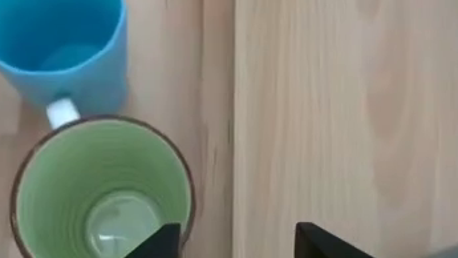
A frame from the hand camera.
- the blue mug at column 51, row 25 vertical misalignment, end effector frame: up 4.1 cm
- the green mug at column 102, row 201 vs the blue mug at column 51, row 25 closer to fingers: the green mug
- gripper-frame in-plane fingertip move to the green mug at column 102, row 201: left 7.9 cm, down 6.9 cm
